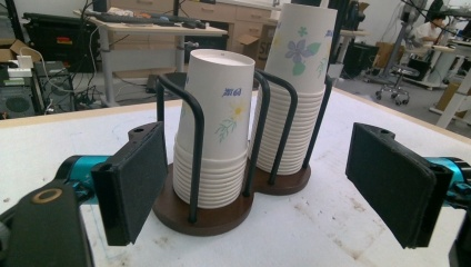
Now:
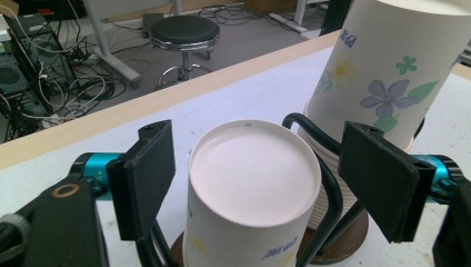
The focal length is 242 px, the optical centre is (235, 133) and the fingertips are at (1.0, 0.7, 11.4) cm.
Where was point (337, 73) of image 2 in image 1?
[274, 43]
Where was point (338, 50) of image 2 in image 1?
[275, 33]
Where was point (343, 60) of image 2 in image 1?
[276, 35]
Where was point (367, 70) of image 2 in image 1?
[286, 36]
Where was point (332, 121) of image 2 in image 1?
[276, 71]
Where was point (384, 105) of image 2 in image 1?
[296, 55]
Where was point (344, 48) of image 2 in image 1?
[277, 30]
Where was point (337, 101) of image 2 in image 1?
[274, 58]
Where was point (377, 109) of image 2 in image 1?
[293, 58]
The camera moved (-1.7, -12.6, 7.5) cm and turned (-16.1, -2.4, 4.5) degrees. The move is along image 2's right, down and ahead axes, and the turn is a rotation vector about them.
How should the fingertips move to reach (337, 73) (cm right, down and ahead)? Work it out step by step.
In image 1: (274, 43)
Lens distortion: small
With the camera's turn undone = (274, 43) rotated by (16.1, 2.4, -4.5) degrees = (281, -51)
Parallax in y = -51 - 73 = -124 px
Pixels from centre = -51 - 133 = -184 px
Depth = (focal length × move down - pixels from centre × move ahead) / parallax = (242 × (-12.6) - (-184) × 7.5) / (-124) = (-3049.2 - (-1380)) / (-124) = -1669.2 / (-124) = 13.5 cm
Right of the camera = (x - centre x) × depth / focal length = (337 - 235) × 13.5 / 242 = 5.7 cm
Down from the camera = (y - centre y) × depth / focal length = (73 - 133) × 13.5 / 242 = -3.3 cm
From the fingertips = (right, down, depth) - fingertips = (5.7, -3.3, 13.5) - (1.0, 0.7, 11.4) = (4.7, -4.0, 2.1) cm
Would closing now pinch that exact spot? no
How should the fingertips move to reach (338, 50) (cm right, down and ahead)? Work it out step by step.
In image 1: (275, 33)
Lens distortion: small
With the camera's turn undone = (275, 33) rotated by (16.1, 2.4, -4.5) degrees = (281, -65)
Parallax in y = -65 - 50 = -115 px
Pixels from centre = -65 - 133 = -198 px
Depth = (focal length × move down - pixels from centre × move ahead) / parallax = (242 × (-12.6) - (-198) × 7.5) / (-115) = (-3049.2 - (-1485)) / (-115) = -1564.2 / (-115) = 13.6 cm
Right of the camera = (x - centre x) × depth / focal length = (338 - 235) × 13.6 / 242 = 5.8 cm
Down from the camera = (y - centre y) × depth / focal length = (50 - 133) × 13.6 / 242 = -4.7 cm
From the fingertips = (right, down, depth) - fingertips = (5.8, -4.7, 13.6) - (1.0, 0.7, 11.4) = (4.8, -5.4, 2.2) cm
Would closing now pinch that exact spot? no
